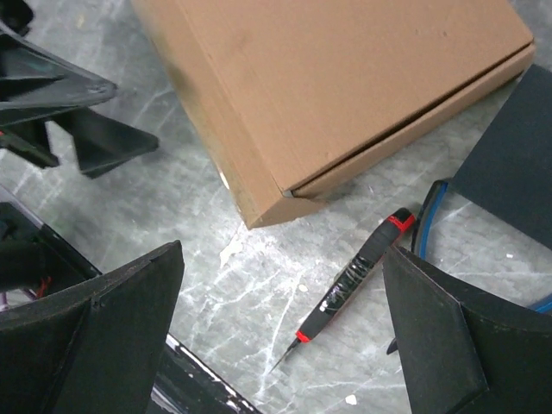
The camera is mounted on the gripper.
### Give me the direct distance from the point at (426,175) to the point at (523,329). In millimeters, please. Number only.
254

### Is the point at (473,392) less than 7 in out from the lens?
yes

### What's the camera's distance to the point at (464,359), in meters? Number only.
0.075

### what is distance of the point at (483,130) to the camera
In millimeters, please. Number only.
276

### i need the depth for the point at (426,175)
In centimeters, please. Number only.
29.5

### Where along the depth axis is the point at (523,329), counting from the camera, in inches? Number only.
2.3

